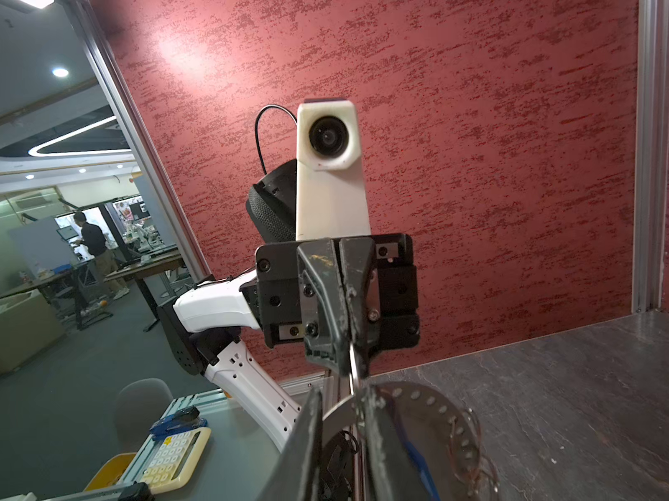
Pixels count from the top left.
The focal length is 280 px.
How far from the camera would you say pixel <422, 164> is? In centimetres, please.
60.7 cm, roughly.
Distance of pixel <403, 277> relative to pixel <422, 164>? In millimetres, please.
I'd say 481 mm.
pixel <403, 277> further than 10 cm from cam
yes
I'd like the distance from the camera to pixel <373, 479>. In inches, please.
It's about 2.4 in away.
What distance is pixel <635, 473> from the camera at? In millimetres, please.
Its depth is about 410 mm.
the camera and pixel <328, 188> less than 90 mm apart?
no
